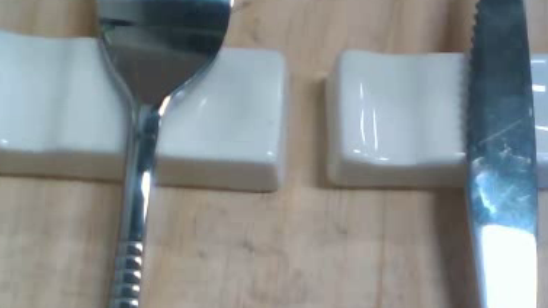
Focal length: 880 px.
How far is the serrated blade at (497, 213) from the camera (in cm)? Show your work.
Actual span ≈ 1.6 cm
Opposite edges: (470, 214), (537, 213)
Span in the image = √((537 - 470)² + (214 - 213)²) = 67 px
Depth = focal length · actual span / span in the image = 880 · 1.6 / 67 = 21.0 cm
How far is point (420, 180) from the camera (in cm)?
22.5
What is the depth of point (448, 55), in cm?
22.4
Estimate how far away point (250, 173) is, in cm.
21.7
